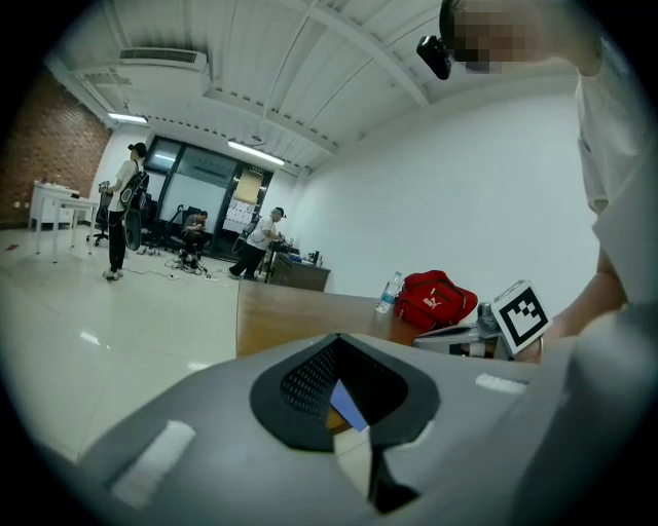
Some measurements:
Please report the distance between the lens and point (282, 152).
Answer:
approx. 3.02 metres
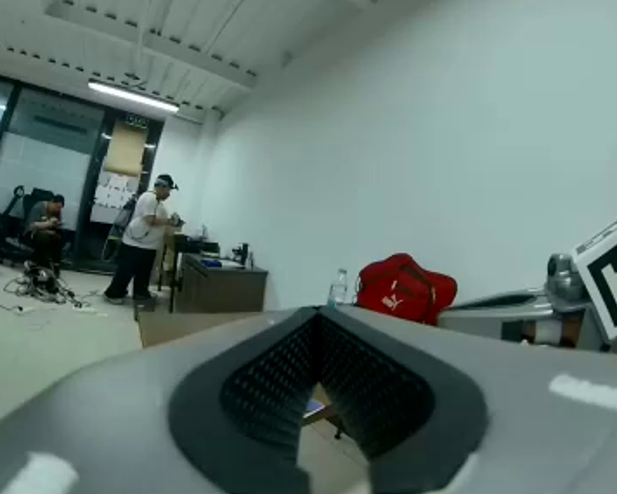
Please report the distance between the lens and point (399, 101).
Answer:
approx. 1.19 metres
